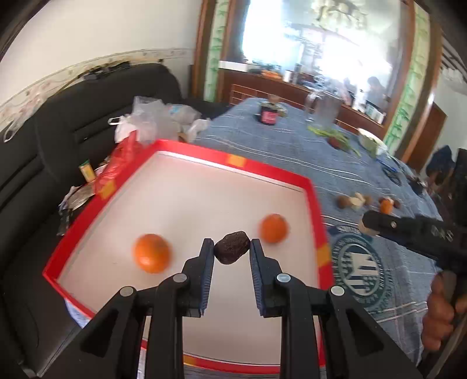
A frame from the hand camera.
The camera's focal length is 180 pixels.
### Give the position of the wrinkled dark date in the camera frame (x right, y down, z forward), in millimeters.
(2, 32, 118)

